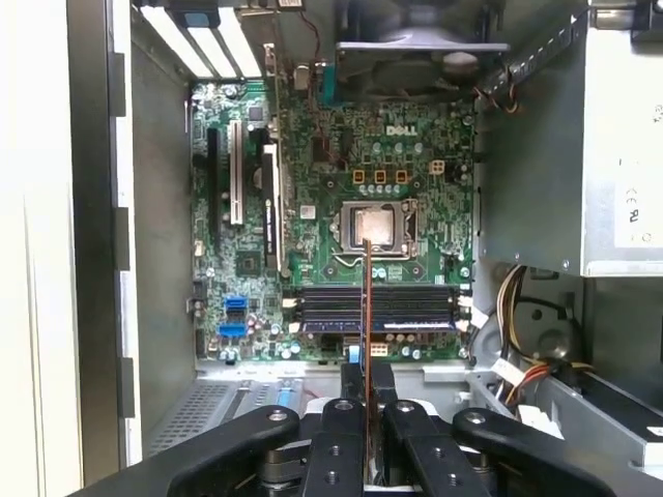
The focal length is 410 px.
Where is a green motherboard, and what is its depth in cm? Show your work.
Pixel: (376, 171)
Opposite edges: (193, 218), (472, 220)
Size in pixels = sqrt((472 - 193)^2 + (220 - 218)^2) = 279 px
Real size ≈ 24.4 cm
Depth = focal length * real size / size in pixels = 410 * 24.4 / 279 = 35.9 cm
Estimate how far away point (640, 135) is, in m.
0.214
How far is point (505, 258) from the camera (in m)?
0.316
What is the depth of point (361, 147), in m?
0.356
